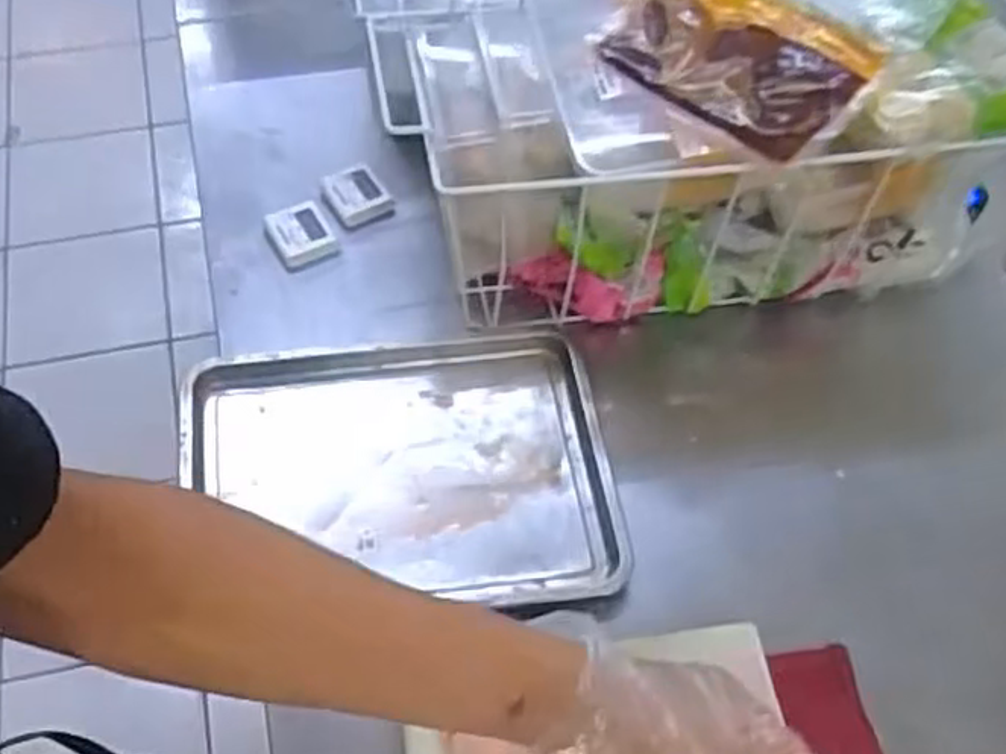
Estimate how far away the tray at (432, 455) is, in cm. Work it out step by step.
Edge pixels: (186, 485), (604, 447)
Actual span ≈ 32.5 cm
Span in pixels = √((604 − 186)² + (485 − 447)²) = 420 px
Focal length ≈ 1010 px
Distance from the camera = focal length × actual span ÷ span in pixels = 1010 × 32.5 ÷ 420 = 78.2 cm
